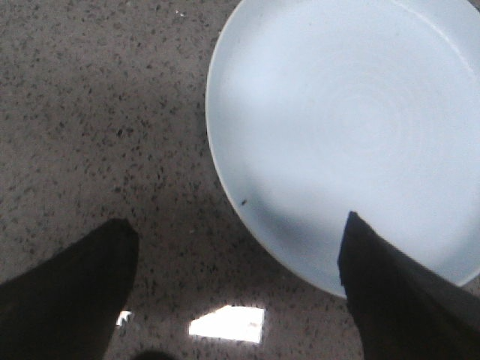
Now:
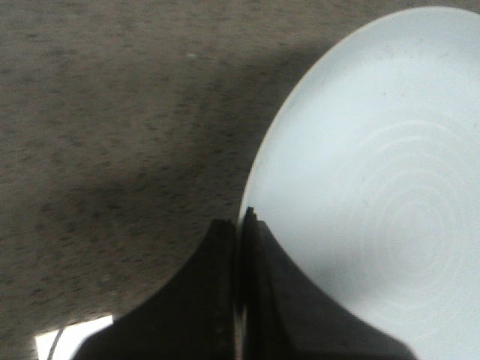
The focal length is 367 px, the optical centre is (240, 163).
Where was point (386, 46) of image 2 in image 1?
out of view
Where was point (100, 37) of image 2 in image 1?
out of view
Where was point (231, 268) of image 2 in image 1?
on the gripper
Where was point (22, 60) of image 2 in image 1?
out of view
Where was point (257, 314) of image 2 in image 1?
on the gripper
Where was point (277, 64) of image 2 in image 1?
out of view
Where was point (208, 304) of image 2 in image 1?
on the gripper
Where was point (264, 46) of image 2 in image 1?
out of view
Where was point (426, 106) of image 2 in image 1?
out of view
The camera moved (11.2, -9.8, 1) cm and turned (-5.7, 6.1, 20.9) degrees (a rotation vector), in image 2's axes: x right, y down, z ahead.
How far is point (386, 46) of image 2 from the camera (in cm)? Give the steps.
Match in image 1: out of view, so can't triangulate
Depth: about 16.6 cm
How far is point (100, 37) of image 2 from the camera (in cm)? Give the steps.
Match in image 1: out of view, so can't triangulate
Depth: about 22.3 cm
